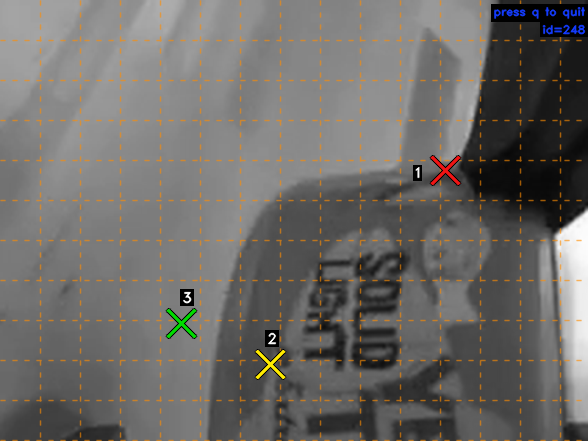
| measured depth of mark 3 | 18.2 centimetres |
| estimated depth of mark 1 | 10.7 centimetres |
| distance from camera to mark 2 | 9.6 centimetres |
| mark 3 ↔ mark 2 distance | 8.9 centimetres |
